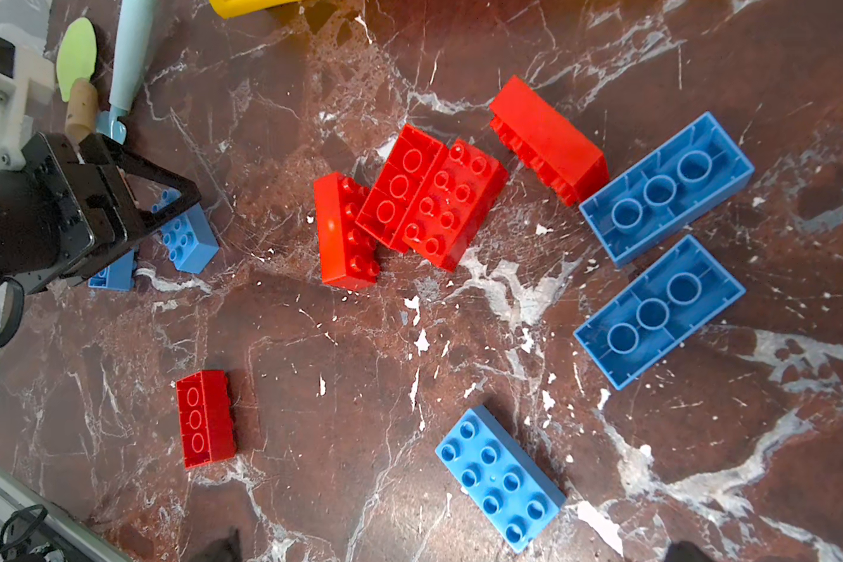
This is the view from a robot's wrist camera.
Hey, are your fingertips off to the left of the blue eight-stud brick near (500, 478)?
Options: No | Yes
Yes
i'm wondering: would 7.9 inches forward take the fingertips past the blue eight-stud brick near (500, 478)?
Options: Yes | No
Yes
